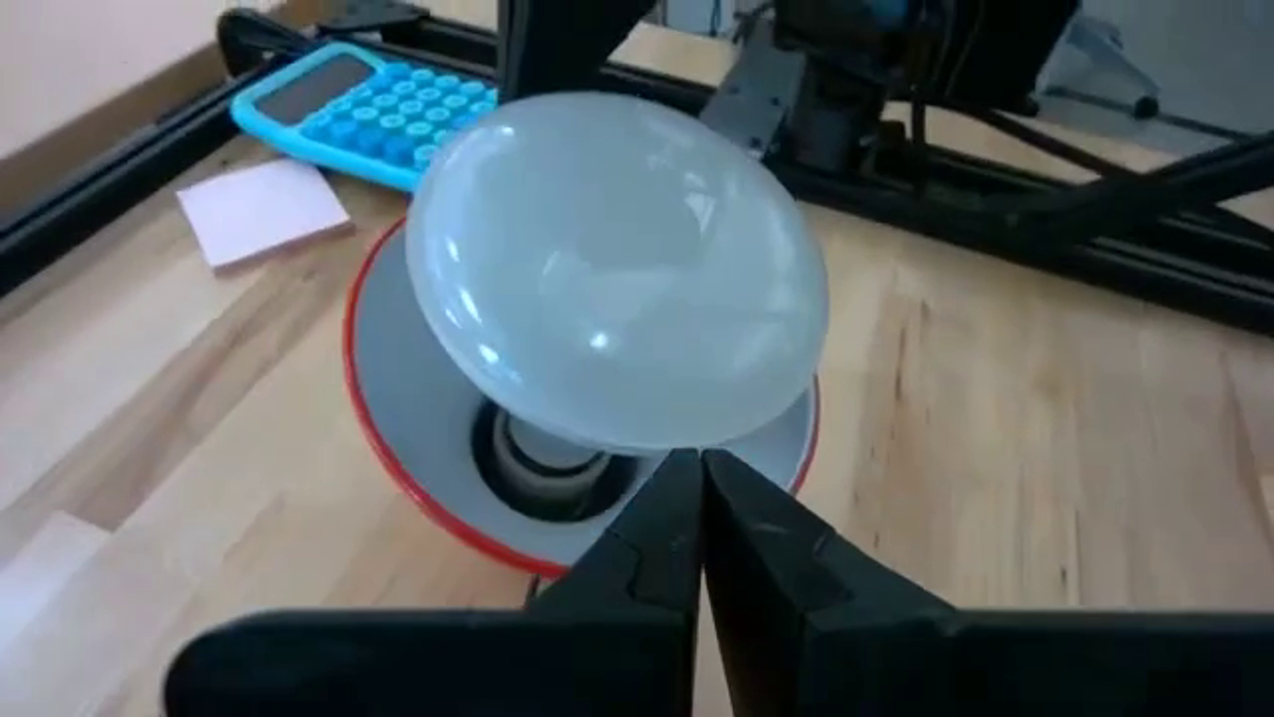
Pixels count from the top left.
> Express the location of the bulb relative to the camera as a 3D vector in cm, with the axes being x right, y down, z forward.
-0.5, -1.8, 12.4
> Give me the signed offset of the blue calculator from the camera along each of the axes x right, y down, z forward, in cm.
-17.4, -15.6, 39.6
